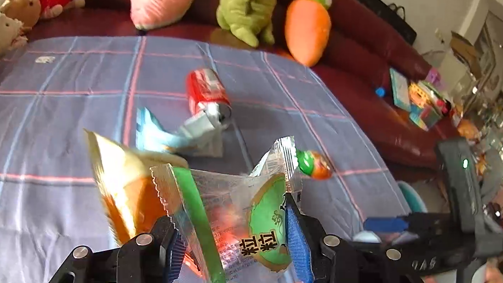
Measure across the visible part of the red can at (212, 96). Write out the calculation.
Real size: about 5.6 cm
Edges: (188, 100), (226, 94)
Size in pixels = sqrt((226 - 188)^2 + (100 - 94)^2) = 38 px
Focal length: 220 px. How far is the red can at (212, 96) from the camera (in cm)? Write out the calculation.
Distance = focal length * real size / size in pixels = 220 * 5.6 / 38 = 32.4 cm
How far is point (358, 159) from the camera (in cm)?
41.4
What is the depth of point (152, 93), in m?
0.34
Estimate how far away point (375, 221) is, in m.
0.22
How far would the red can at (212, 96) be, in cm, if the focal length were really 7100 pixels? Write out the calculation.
Distance = focal length * real size / size in pixels = 7100 * 5.6 / 38 = 1046.3 cm
